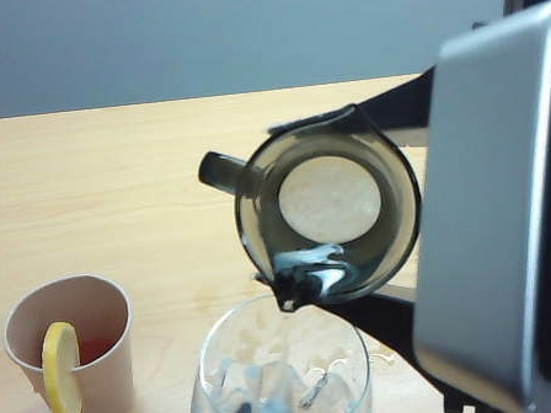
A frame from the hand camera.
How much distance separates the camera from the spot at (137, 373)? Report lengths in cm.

~43.3 centimeters

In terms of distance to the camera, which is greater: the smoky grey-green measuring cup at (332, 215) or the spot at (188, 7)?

the spot at (188, 7)

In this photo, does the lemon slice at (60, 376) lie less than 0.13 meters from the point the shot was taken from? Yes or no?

no

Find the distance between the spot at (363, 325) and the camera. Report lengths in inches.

~7.1 inches

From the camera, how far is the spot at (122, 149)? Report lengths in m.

~0.653 meters

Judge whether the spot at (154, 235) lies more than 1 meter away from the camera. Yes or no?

no

